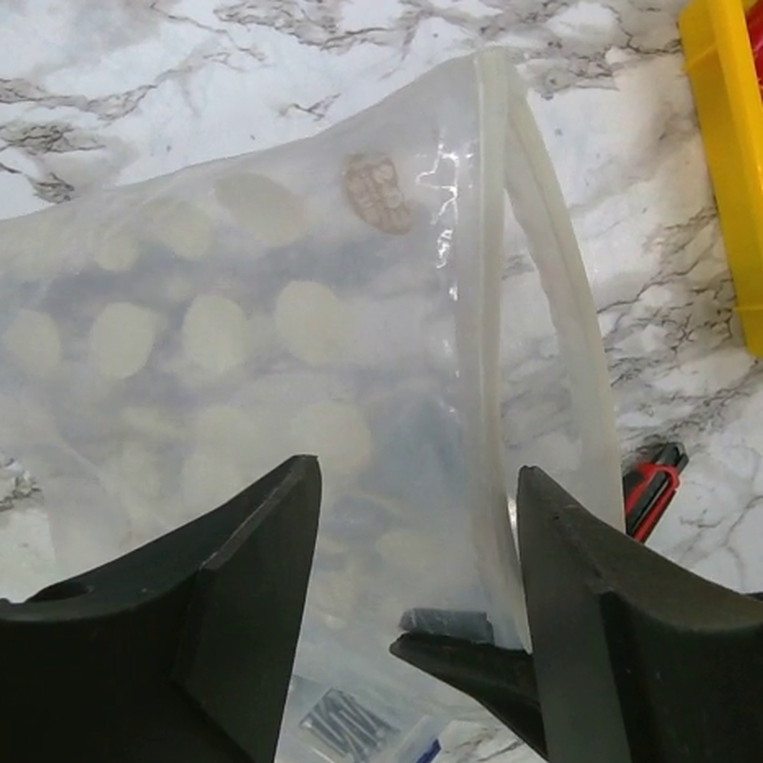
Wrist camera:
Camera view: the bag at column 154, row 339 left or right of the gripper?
left
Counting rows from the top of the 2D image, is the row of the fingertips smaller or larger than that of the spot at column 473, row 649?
smaller
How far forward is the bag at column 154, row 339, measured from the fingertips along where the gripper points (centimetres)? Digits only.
16.3
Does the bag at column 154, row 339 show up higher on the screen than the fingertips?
yes
